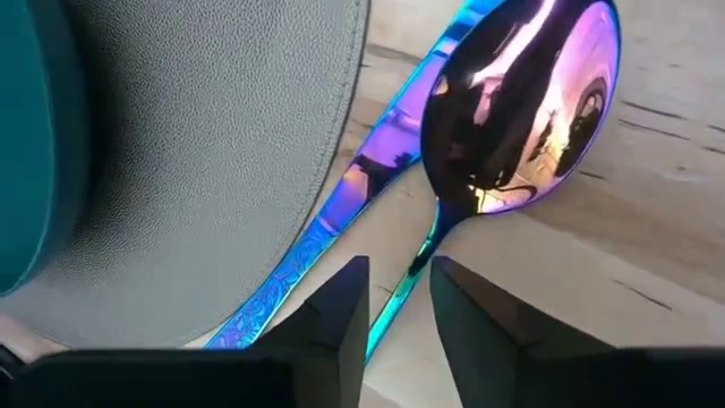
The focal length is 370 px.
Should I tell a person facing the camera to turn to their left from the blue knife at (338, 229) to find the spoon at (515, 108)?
Yes
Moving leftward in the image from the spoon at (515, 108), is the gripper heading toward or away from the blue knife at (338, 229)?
Toward
